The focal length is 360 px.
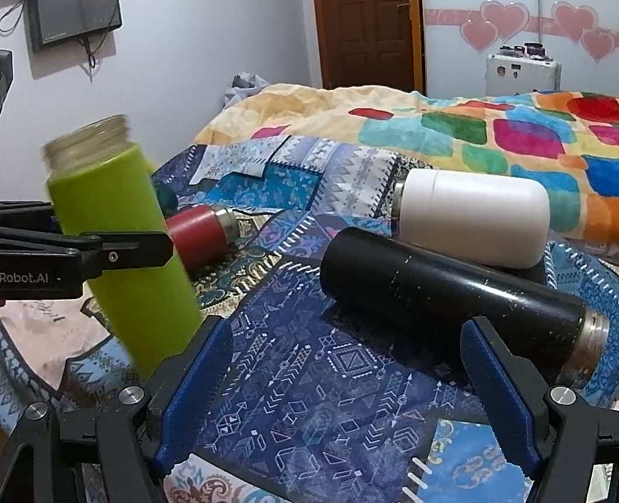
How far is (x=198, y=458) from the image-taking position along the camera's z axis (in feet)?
0.633

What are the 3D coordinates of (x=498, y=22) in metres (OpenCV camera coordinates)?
(1.037, -1.283, 1.520)

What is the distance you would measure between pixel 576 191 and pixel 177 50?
1.776 metres

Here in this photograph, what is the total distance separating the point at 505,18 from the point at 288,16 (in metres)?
1.594

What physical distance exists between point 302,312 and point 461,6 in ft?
6.883

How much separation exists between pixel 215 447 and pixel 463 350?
170mm

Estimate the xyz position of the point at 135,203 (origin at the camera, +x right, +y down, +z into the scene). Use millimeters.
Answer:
(-90, -24, 170)

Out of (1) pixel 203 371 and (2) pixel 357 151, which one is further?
(2) pixel 357 151

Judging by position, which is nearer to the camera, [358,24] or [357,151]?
[357,151]

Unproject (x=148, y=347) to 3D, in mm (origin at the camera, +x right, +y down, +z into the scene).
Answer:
(-99, 59, 200)

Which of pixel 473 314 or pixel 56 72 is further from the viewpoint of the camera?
pixel 56 72

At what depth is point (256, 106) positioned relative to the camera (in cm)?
92.9

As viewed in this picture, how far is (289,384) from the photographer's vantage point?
240 mm

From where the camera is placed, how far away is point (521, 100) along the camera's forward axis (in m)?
0.870

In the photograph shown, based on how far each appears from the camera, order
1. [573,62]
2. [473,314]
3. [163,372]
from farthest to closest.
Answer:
[573,62] > [473,314] > [163,372]

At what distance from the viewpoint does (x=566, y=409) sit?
6.4 centimetres

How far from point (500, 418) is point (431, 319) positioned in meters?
0.148

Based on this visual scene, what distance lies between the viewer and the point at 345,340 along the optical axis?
26.9 cm

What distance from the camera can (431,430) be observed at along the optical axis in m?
0.195

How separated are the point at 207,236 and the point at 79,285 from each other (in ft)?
0.787

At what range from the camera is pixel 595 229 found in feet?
1.610

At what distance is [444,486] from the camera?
0.161 metres

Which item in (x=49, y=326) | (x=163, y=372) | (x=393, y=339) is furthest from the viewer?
(x=49, y=326)
